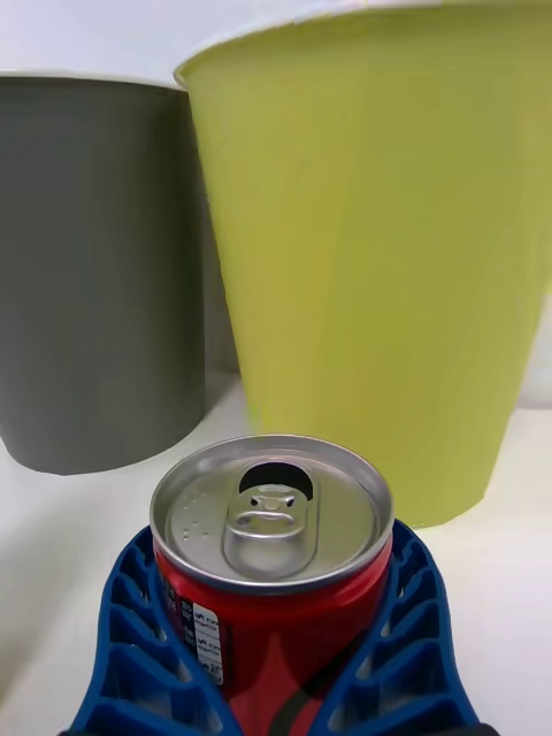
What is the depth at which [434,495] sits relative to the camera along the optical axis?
239 millimetres

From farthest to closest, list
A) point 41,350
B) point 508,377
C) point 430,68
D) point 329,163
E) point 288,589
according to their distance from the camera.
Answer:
point 41,350, point 508,377, point 329,163, point 430,68, point 288,589

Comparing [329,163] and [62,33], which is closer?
[329,163]

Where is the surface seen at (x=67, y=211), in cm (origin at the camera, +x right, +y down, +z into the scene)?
(-10.6, -8.1, 22.8)

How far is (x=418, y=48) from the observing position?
5.48 inches

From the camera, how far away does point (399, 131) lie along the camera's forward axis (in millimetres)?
153

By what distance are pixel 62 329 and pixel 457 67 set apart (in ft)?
0.738

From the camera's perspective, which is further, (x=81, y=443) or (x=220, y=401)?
(x=220, y=401)

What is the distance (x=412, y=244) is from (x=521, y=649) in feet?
0.562

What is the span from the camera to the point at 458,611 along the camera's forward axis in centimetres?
20.1

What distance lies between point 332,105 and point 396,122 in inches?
0.88

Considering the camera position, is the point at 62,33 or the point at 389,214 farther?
the point at 62,33

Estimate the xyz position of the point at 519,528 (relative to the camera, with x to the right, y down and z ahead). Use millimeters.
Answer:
(133, 87, 244)

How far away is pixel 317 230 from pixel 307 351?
0.056 metres

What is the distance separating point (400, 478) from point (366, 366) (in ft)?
0.224

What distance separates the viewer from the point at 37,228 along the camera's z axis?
22.7 centimetres

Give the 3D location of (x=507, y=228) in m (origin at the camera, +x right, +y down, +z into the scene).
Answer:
(0.091, -0.055, 0.174)

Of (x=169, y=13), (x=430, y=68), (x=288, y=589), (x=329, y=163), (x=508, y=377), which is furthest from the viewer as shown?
(x=169, y=13)

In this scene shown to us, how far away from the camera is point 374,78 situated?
14.6cm

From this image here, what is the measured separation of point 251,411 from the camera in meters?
0.278

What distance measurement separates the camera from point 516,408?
1.166 feet

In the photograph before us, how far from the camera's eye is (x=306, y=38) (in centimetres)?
14.6
